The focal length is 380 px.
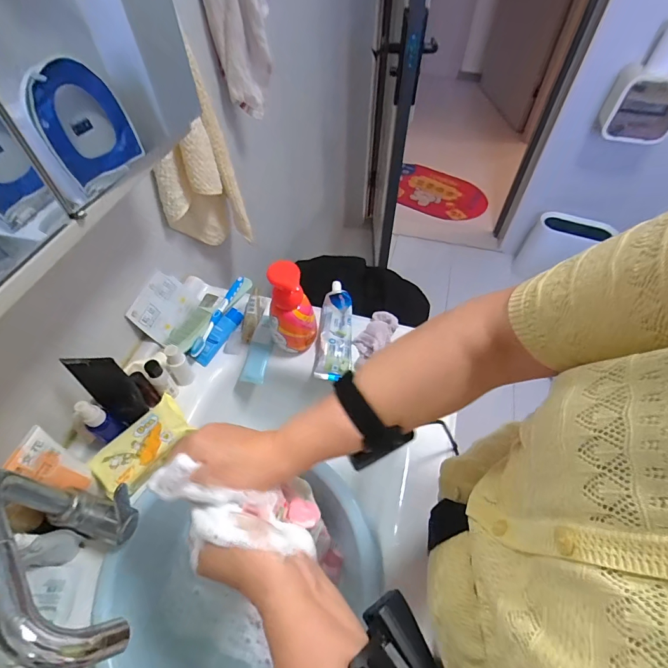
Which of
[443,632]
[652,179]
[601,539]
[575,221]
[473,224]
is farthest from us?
[473,224]

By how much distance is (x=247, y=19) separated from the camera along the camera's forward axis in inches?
23.48

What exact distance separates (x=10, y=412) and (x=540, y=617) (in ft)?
1.895

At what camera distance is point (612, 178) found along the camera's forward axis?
1.433 metres

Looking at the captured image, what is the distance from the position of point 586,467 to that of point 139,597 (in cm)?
53.7

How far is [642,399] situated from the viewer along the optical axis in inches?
7.42

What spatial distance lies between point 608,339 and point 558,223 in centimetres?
157.9

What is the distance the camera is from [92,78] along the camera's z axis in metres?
1.420

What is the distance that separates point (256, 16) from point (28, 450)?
2.225 feet

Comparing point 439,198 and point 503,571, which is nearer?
point 503,571

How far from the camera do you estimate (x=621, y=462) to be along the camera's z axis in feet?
0.612

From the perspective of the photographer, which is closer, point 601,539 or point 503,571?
point 601,539

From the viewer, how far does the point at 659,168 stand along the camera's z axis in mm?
1329

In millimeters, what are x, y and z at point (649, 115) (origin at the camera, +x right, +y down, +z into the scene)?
(994, -687, 1190)

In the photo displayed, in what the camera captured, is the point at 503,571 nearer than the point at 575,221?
Yes

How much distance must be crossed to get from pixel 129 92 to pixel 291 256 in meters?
1.008

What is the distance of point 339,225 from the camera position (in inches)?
80.73

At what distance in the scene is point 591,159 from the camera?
1406mm

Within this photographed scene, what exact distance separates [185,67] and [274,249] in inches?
35.41

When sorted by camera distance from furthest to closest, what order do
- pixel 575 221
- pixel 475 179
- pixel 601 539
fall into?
1. pixel 475 179
2. pixel 575 221
3. pixel 601 539

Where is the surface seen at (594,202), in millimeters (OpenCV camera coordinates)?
(1053, -531, 1529)

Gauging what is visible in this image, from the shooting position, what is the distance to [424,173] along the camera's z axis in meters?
2.262

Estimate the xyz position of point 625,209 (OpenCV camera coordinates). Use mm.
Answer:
(1154, -494, 1497)
